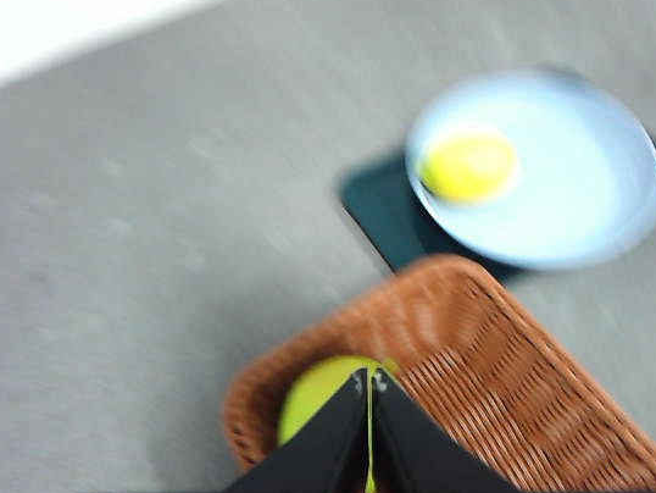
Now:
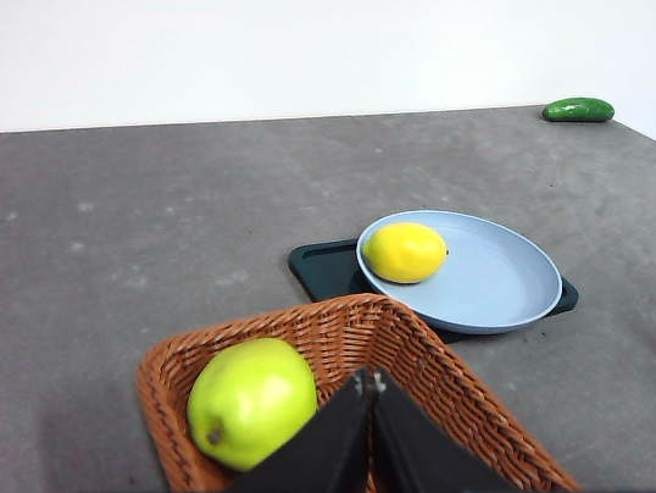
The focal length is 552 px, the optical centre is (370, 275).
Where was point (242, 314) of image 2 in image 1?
[305, 279]
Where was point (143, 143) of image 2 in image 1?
[146, 56]
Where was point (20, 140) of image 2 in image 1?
[20, 90]
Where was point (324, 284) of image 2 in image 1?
[385, 220]
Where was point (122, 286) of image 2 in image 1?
[179, 269]
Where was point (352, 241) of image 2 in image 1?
[403, 152]
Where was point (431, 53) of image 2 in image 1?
out of view
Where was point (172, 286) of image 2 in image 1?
[228, 257]
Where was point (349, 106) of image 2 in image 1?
out of view
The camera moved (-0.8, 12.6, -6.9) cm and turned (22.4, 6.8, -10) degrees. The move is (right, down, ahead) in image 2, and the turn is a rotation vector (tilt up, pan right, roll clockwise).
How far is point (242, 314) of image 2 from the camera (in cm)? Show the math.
Same point in image 1: (305, 279)
Lens distortion: small
Corrected for the turn = (305, 279) rotated by (-22.4, -6.8, 10) degrees = (209, 490)
Parallax in y = 490 - 314 = 176 px
Pixels from centre = 490 - 275 = 215 px
Depth = (focal length * move down - pixels from centre * move ahead) / parallax = (552 * 12.6 - 215 * (-6.9)) / 176 = (6955.2 - (-1483.5)) / 176 = 8438.7 / 176 = 47.9 cm
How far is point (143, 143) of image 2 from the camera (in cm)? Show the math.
Same point in image 1: (146, 56)
Lens distortion: small
Corrected for the turn = (146, 56) rotated by (-22.4, -6.8, 10) degrees = (111, 237)
Parallax in y = 237 - 143 = 94 px
Pixels from centre = 237 - 275 = -38 px
Depth = (focal length * move down - pixels from centre * move ahead) / parallax = (552 * 12.6 - (-38) * (-6.9)) / 94 = (6955.2 - 262.2) / 94 = 6693 / 94 = 71.2 cm
